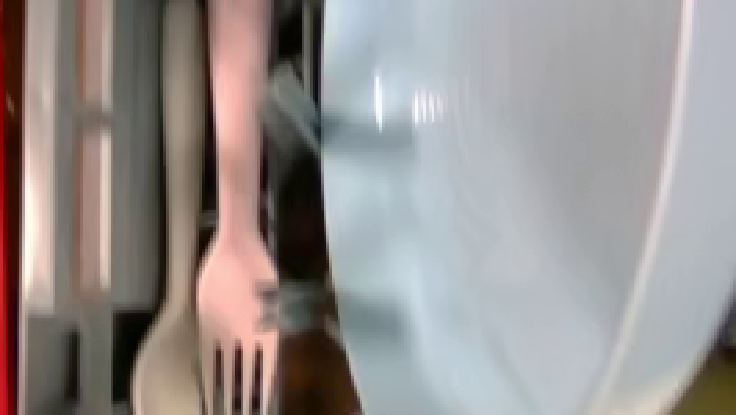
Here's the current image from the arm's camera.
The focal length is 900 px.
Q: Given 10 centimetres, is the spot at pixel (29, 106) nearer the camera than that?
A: no
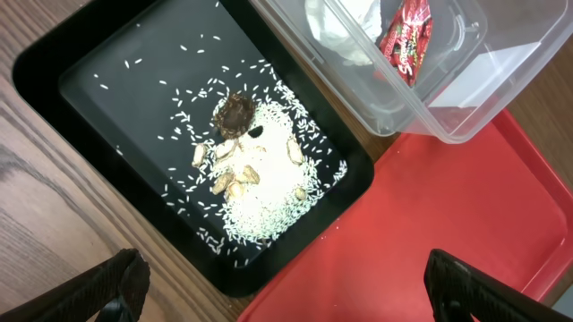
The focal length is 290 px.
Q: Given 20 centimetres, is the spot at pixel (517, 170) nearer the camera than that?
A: no
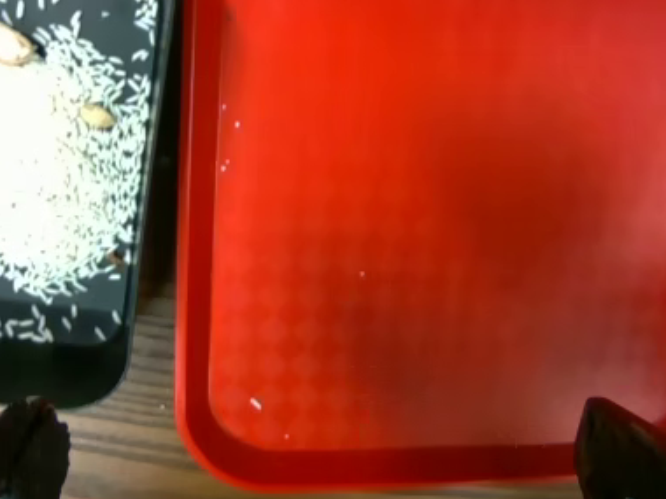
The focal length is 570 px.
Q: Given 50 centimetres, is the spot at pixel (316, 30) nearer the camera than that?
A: yes
